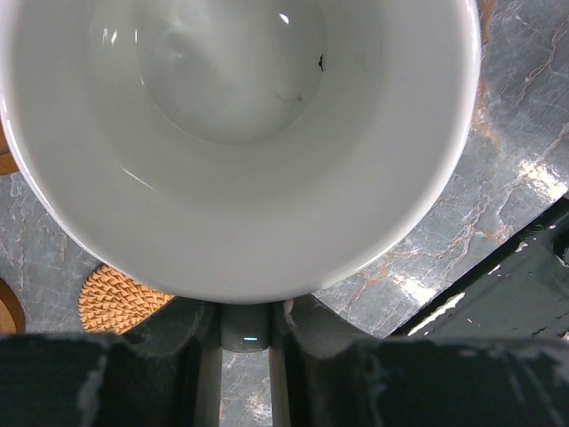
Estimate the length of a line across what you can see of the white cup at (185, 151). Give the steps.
True span ≈ 9.3 cm
Edges: (12, 151), (461, 151)
Span in the image = 461 - 12 = 449 px
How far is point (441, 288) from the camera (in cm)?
24.0
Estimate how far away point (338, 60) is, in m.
0.13
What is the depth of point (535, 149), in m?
0.20
